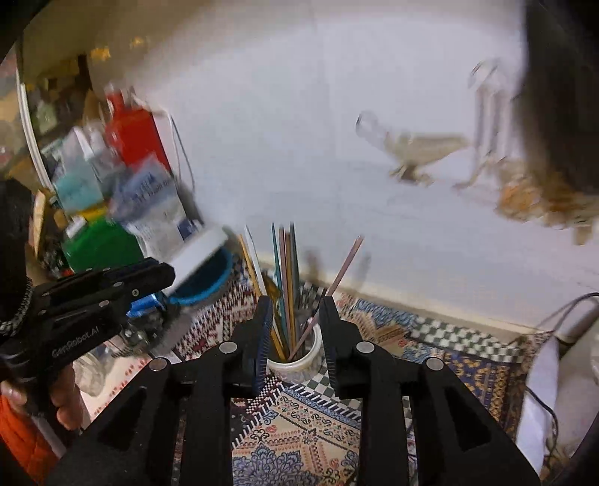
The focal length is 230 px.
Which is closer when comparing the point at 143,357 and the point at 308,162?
the point at 308,162

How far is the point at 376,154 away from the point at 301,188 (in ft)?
0.43

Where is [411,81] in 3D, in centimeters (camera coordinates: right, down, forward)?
(12.2, -17.1, 16.9)

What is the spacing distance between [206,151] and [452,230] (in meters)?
0.43

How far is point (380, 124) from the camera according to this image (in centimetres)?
22.1

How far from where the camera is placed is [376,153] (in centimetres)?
24.8

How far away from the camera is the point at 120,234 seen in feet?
1.26

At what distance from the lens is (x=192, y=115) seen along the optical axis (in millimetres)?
351

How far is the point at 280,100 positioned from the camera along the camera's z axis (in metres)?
0.26

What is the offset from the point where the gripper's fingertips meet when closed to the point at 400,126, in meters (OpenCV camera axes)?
(0.117, -0.170, 0.082)

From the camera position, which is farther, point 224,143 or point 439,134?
point 224,143

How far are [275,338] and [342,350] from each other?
0.26m

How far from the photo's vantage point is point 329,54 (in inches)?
7.49

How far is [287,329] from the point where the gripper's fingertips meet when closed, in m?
0.21

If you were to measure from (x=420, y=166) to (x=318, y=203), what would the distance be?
0.535 feet

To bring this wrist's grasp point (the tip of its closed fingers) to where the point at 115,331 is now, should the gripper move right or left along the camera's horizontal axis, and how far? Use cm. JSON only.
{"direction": "left", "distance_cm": 9.1}

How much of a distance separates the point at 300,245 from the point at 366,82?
29.9 cm

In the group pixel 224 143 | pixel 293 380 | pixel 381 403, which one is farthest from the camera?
pixel 224 143

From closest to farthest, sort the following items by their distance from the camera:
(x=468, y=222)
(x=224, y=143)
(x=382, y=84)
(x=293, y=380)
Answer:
1. (x=382, y=84)
2. (x=468, y=222)
3. (x=293, y=380)
4. (x=224, y=143)

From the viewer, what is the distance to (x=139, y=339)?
1.223ft

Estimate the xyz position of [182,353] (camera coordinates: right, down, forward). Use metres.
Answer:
(-0.221, 0.213, 0.392)

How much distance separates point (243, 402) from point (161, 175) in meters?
0.46

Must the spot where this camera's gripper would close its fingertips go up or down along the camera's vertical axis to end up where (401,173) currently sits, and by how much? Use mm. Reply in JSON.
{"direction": "up", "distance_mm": 125}

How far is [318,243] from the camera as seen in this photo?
1.308ft

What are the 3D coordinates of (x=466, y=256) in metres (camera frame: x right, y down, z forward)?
(0.242, 0.013, 0.256)

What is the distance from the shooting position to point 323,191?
327mm

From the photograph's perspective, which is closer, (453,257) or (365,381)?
(365,381)
